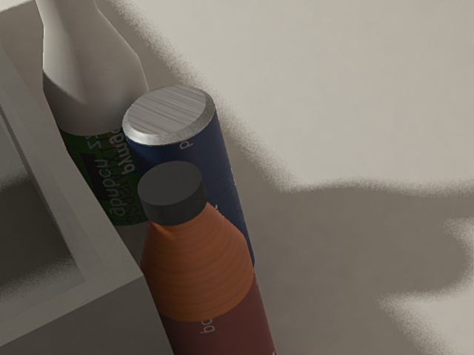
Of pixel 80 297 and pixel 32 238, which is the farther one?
pixel 32 238

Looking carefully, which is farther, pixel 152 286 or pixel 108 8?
pixel 108 8

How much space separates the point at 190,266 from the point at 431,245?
21.2cm

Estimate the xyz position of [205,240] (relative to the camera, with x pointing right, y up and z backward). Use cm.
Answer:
(-1.5, -2.9, -43.6)

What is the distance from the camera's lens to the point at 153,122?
518 millimetres

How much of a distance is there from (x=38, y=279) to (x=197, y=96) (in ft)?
0.62

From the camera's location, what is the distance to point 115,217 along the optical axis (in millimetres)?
597

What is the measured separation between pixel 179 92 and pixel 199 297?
0.14m

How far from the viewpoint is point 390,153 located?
26.19 inches

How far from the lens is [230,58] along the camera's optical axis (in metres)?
0.80

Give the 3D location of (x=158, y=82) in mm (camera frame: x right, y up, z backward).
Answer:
(-66, 79, -788)

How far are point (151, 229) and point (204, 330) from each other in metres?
0.06

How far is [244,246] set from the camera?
45.8 centimetres

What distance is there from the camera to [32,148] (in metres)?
0.50

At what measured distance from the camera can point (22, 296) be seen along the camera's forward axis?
0.62 metres

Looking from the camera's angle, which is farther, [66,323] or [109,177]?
[109,177]

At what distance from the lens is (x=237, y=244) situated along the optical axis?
0.45 m
